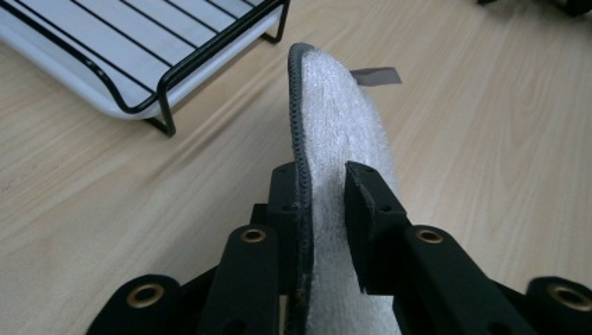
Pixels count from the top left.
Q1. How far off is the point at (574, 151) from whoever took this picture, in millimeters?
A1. About 240 mm from the camera.

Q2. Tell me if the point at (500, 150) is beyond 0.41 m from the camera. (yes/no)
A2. no

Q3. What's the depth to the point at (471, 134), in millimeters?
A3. It's about 223 mm away.

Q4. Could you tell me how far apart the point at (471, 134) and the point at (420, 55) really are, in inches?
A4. Estimated: 3.2 in.

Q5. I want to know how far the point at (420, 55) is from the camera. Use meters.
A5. Estimated at 0.257 m.

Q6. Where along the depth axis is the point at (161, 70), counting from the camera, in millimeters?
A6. 185 mm, roughly.

